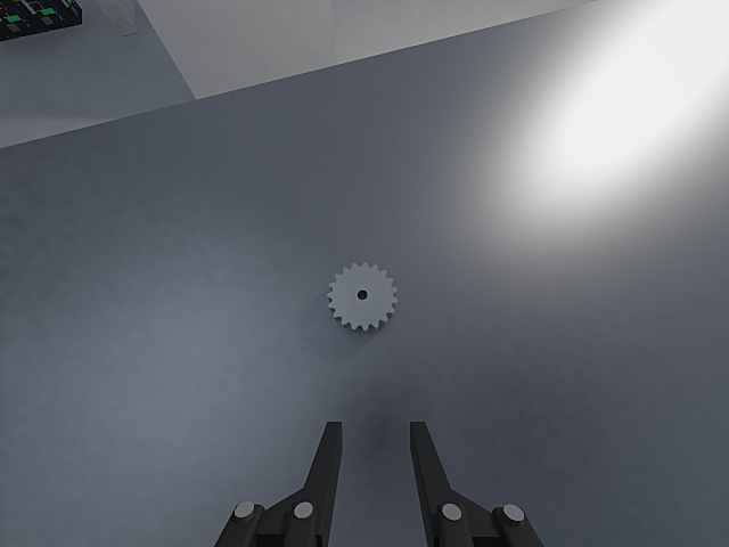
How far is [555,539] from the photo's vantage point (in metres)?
0.19

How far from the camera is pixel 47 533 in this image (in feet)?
0.63

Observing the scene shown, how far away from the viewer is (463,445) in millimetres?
208

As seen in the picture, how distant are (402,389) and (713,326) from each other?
25.0 cm

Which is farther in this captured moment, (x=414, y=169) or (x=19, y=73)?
(x=19, y=73)

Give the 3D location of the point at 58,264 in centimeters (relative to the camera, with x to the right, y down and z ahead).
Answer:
(-26.5, -0.7, 25.9)

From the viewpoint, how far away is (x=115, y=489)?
0.659 ft

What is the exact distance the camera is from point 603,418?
0.21 metres

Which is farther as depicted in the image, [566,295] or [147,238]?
[147,238]

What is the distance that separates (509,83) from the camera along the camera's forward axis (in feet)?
1.08

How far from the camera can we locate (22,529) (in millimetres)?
194

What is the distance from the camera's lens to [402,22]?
1.71 meters

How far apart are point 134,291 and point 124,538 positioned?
6.70 inches

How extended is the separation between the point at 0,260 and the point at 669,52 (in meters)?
0.72

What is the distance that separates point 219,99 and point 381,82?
179 millimetres

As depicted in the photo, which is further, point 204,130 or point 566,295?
point 204,130

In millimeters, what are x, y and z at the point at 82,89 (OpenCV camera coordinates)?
(-1458, -952, 1547)
